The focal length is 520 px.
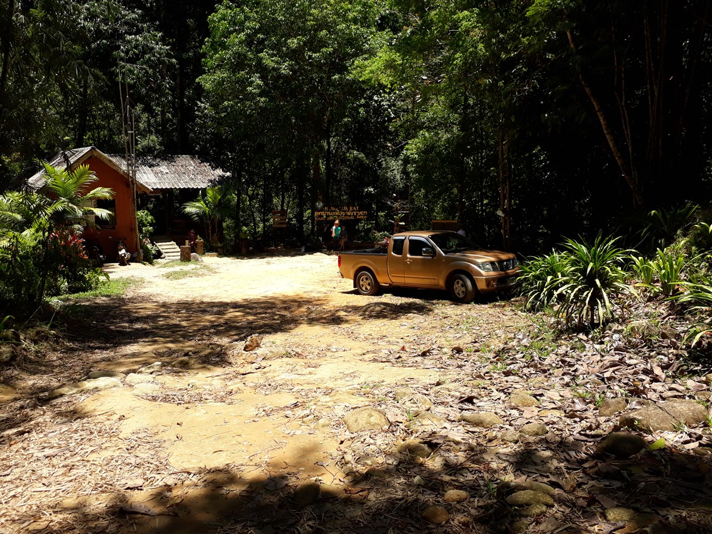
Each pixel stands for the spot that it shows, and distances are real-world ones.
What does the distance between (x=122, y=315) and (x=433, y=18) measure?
36.0 feet

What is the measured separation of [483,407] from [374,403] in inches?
40.2

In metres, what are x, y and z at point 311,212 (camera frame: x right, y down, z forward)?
(-2.43, -3.02, 28.84)

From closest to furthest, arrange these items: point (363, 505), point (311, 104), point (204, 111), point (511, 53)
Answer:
point (363, 505) < point (511, 53) < point (311, 104) < point (204, 111)

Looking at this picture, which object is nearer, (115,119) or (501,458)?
(501,458)

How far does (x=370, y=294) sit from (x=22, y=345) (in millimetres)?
7909

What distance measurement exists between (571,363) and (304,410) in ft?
9.87

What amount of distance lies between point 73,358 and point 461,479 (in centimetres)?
633

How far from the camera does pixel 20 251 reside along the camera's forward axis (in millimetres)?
10422

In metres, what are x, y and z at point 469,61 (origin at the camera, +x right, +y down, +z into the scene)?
(2.93, -5.31, 13.55)

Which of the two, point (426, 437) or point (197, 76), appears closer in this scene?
point (426, 437)

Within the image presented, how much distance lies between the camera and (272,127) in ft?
84.6

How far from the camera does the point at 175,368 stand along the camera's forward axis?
23.2 ft

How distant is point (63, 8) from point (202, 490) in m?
11.1

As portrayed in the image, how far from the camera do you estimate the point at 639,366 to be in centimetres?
523

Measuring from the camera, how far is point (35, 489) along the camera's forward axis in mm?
3803

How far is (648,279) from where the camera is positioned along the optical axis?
7164mm

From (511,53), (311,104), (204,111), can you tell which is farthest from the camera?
(204,111)

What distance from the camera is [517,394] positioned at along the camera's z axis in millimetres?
5078

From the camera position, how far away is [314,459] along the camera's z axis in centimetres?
399

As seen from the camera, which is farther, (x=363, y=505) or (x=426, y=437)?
(x=426, y=437)

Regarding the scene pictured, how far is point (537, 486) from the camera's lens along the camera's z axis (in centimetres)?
330

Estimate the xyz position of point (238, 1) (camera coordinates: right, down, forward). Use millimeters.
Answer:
(-6629, -14945, 29547)
